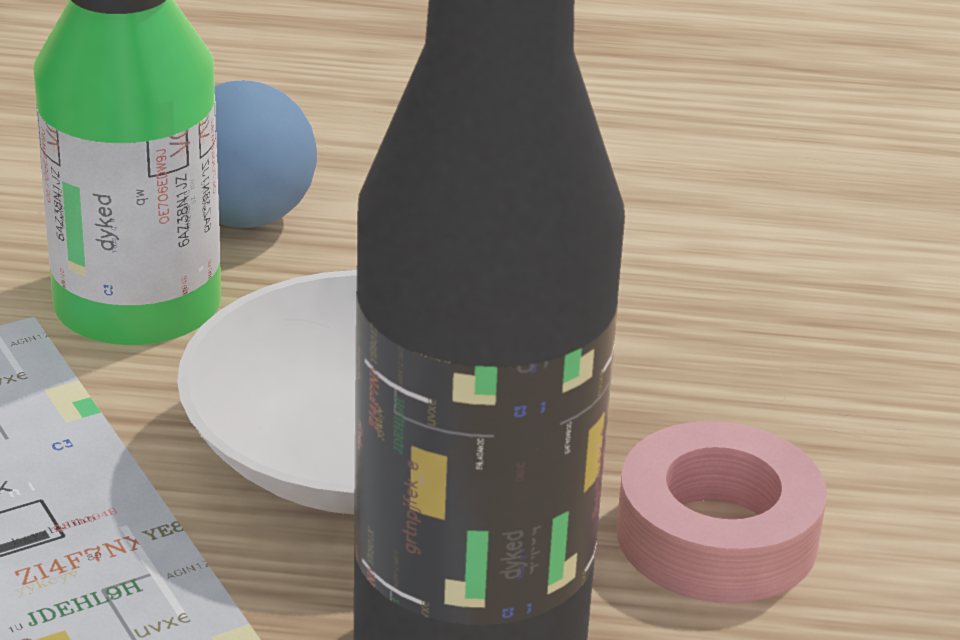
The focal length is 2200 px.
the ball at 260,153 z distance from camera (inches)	27.9
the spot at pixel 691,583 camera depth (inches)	23.2
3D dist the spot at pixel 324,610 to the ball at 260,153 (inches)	7.2
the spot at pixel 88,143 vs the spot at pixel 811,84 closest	spot at pixel 88,143
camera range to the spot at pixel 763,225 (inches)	29.7
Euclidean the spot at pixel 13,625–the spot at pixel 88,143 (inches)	5.8
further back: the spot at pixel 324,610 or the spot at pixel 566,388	spot at pixel 324,610
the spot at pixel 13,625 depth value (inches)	22.6
